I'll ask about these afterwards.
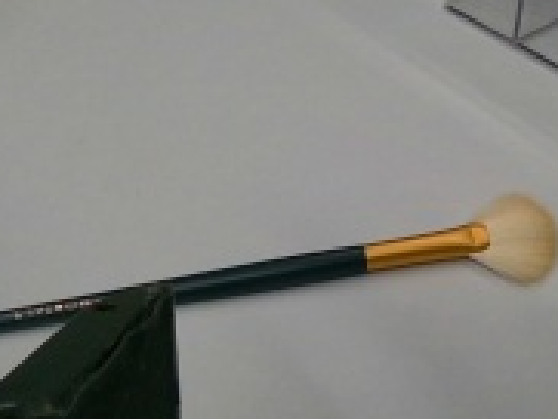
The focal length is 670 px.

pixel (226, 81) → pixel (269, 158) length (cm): 5.0
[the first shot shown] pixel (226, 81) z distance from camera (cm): 26.4
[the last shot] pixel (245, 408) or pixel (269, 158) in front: pixel (245, 408)
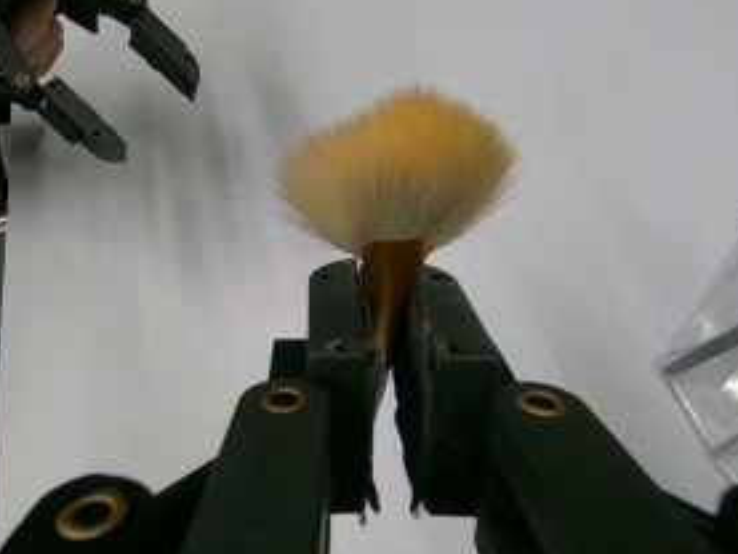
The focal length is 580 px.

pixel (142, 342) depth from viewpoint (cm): 29.4
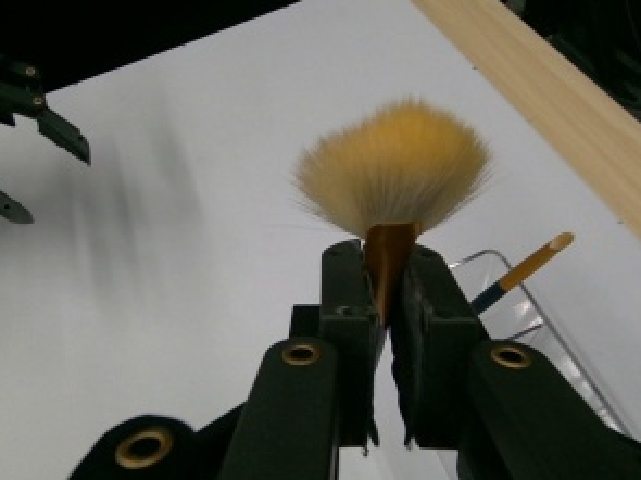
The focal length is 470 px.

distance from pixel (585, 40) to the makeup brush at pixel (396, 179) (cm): 157.4
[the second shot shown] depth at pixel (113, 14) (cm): 25.8
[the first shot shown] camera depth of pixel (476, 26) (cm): 27.2
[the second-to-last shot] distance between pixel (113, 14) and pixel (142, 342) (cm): 16.2
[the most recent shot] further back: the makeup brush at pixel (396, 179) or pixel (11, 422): pixel (11, 422)
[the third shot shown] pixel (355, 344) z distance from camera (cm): 7.9
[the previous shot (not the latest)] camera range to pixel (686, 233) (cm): 28.1
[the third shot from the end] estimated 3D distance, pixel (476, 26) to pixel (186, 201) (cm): 14.2
